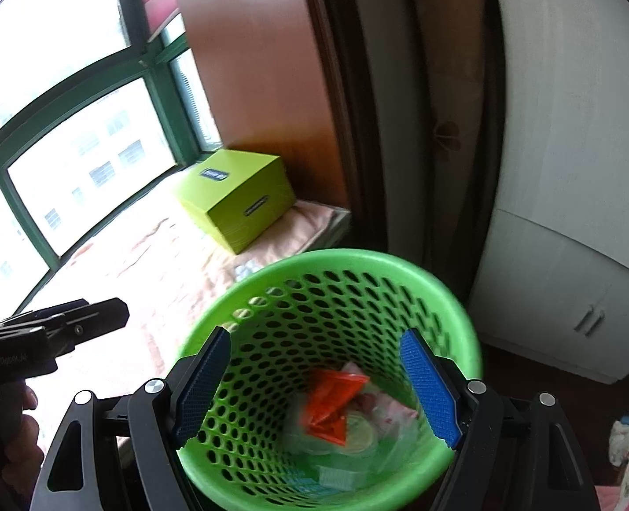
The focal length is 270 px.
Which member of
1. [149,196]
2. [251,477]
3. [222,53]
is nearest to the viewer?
[251,477]

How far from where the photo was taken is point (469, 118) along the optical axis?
46.0cm

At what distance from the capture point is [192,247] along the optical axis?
0.451 metres

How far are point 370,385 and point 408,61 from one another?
580mm

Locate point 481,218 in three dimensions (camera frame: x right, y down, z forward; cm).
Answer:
(44.1, -10.0, 61.8)

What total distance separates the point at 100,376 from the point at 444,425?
42.9 centimetres

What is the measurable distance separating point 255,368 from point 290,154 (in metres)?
0.323

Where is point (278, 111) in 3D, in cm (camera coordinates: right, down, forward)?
(-5.5, -21.8, 36.8)

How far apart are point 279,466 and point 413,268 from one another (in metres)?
0.284

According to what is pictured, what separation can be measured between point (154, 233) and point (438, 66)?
72.1cm

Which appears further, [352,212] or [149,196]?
[149,196]

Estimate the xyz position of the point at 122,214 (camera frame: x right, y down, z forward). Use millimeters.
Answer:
(-629, -137, 720)

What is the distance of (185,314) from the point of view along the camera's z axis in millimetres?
331

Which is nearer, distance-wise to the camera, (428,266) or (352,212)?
(352,212)

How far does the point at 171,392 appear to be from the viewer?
2.71 inches

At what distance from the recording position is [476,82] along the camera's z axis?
1.292 ft

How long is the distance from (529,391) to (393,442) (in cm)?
67.6

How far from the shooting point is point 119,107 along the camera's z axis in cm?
63.9

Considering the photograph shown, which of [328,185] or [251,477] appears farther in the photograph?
[328,185]

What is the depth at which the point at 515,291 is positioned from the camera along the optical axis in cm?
53.7

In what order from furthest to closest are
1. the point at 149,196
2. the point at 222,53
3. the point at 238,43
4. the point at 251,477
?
the point at 149,196, the point at 222,53, the point at 238,43, the point at 251,477

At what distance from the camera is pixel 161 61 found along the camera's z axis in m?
0.624

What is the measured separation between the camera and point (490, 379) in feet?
2.197
